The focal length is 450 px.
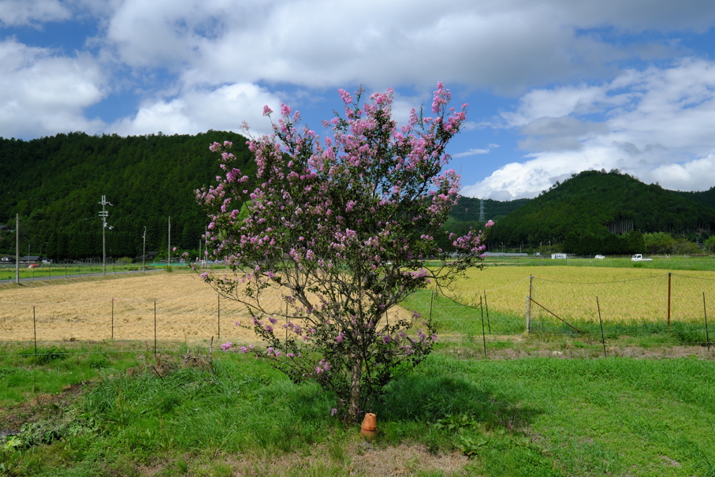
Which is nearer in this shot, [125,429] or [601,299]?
[125,429]

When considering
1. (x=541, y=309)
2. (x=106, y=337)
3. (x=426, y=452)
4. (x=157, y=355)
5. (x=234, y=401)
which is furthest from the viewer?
(x=541, y=309)

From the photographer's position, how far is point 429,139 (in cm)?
624

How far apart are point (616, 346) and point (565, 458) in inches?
338

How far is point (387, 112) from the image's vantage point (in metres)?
6.29

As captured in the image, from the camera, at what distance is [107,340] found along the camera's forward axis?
43.2 ft

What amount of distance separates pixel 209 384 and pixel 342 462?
12.2 feet

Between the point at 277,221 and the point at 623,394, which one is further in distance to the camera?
the point at 623,394

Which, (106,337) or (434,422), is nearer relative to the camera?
(434,422)

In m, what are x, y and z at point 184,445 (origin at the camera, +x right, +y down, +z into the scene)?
(-2.44, 2.91, 6.18)

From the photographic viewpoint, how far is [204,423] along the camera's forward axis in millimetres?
6654

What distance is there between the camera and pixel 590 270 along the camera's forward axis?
5642 cm

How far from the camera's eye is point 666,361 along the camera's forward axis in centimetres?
1062

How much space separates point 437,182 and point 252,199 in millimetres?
2671

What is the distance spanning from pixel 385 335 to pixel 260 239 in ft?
7.35

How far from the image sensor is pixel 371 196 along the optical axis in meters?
6.24

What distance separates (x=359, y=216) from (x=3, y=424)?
257 inches

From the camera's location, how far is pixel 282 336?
46.4ft

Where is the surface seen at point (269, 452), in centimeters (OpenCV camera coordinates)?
(-116, 283, 586)

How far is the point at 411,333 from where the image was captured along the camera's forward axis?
1521cm

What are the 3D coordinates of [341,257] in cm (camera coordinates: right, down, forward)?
(-21, 25, 599)

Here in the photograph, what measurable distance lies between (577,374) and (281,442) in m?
6.70

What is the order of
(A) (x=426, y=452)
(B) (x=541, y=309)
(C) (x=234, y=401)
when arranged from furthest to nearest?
(B) (x=541, y=309), (C) (x=234, y=401), (A) (x=426, y=452)
